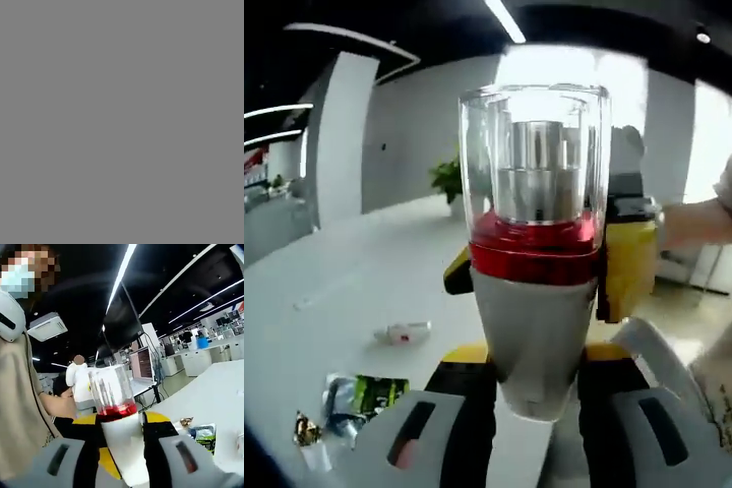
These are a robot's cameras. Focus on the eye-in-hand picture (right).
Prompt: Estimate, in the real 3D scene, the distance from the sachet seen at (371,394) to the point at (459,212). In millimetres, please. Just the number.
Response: 887

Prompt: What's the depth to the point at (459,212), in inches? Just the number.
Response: 40.7

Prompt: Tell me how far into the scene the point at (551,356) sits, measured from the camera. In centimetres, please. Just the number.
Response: 6.5

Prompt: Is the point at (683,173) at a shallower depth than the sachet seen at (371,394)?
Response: nope

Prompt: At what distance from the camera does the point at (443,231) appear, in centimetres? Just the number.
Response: 89.0

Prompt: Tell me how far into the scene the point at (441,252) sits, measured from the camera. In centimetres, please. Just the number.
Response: 69.6

